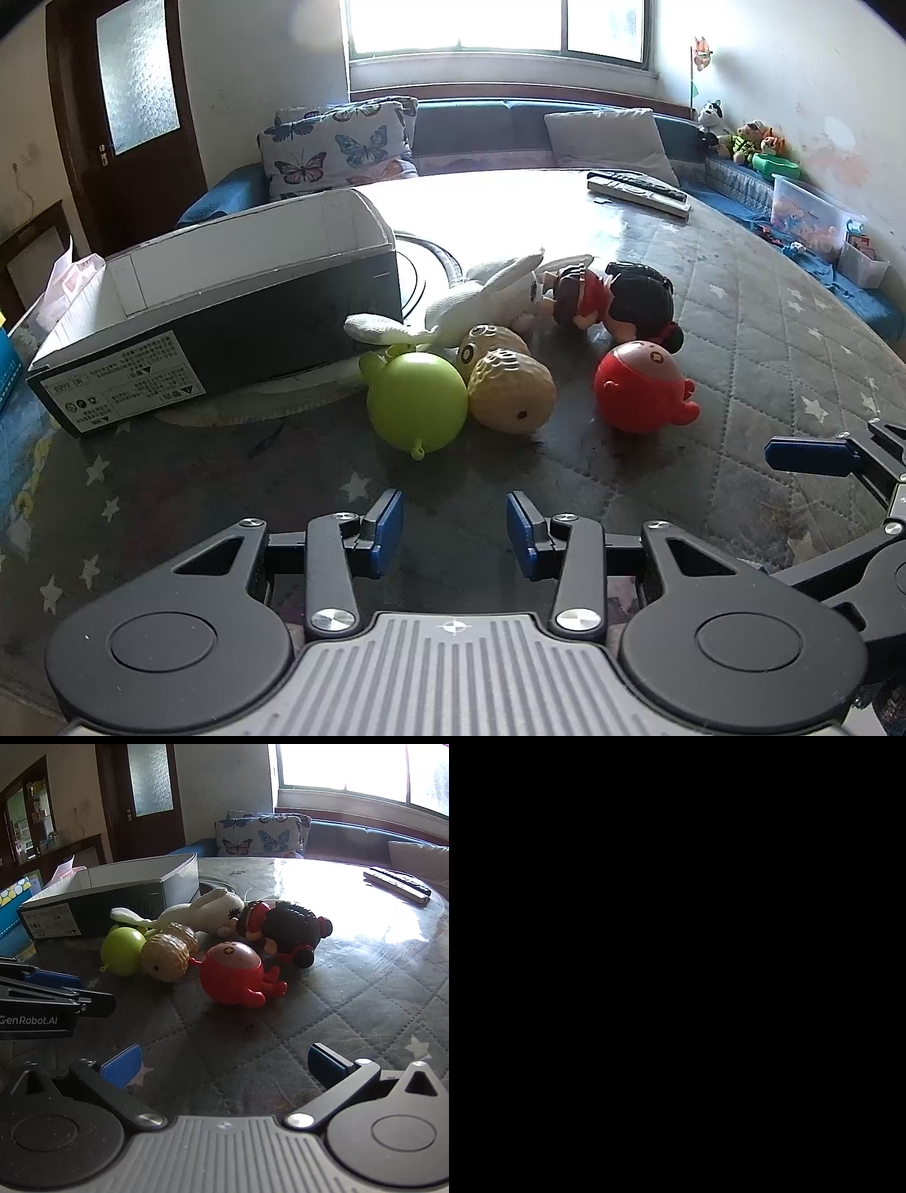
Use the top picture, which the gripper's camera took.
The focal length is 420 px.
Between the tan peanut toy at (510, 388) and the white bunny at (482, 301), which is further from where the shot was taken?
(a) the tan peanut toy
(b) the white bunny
(b) the white bunny
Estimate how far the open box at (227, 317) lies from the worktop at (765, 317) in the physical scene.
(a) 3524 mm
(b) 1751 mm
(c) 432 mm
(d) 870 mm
(c) 432 mm
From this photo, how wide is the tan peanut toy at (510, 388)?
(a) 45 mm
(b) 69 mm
(a) 45 mm
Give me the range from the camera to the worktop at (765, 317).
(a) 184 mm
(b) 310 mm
(b) 310 mm
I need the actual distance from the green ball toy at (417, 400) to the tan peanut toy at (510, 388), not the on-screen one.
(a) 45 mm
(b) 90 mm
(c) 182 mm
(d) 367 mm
(a) 45 mm
